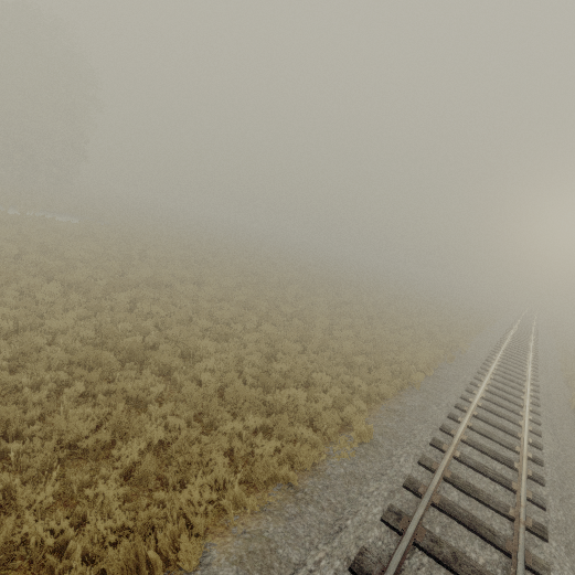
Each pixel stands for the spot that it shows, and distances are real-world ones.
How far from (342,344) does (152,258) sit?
12226 mm

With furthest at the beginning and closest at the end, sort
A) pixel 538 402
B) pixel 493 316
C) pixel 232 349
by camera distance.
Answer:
pixel 493 316
pixel 538 402
pixel 232 349

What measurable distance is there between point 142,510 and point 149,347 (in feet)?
18.8

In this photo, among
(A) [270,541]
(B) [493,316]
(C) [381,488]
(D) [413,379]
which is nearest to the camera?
(A) [270,541]

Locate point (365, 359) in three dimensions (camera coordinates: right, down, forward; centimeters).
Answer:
(318, 287, 1418)

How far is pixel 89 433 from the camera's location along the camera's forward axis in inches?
260

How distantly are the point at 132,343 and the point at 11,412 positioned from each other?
3.65 metres

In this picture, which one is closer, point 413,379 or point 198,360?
point 198,360

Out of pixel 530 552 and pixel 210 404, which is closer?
pixel 530 552

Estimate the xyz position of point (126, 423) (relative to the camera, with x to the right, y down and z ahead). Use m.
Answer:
(-3.24, 2.74, 7.42)

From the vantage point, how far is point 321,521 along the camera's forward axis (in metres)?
5.83

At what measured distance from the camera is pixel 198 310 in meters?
13.9

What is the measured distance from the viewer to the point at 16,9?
3314 cm

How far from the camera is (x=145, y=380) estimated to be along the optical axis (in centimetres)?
894

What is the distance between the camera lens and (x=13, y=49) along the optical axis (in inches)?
1363

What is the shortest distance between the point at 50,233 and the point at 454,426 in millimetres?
21454

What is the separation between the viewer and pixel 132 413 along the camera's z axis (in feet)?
25.9

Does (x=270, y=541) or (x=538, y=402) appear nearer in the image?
(x=270, y=541)

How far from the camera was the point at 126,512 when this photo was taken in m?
5.36

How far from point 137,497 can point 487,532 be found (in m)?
6.07
